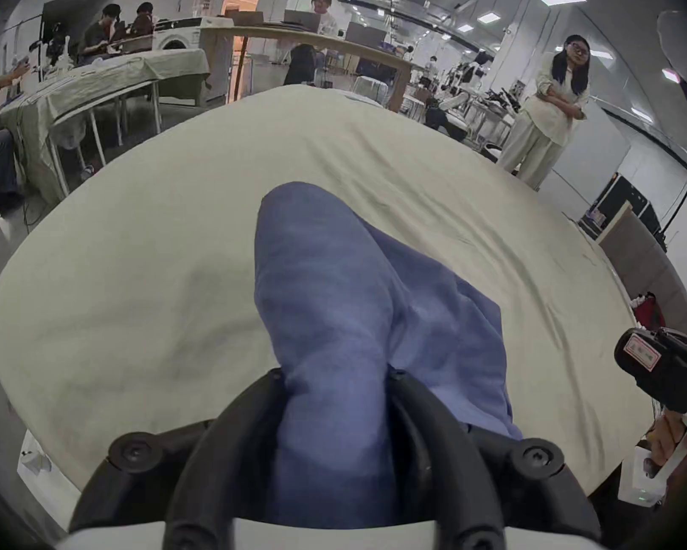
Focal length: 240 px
- depth of the spot at (483,105): 261.7 centimetres.
- the spot at (263,133)–the spot at (433,148) distance: 50.4 centimetres.
- can see the blue fabric: True.
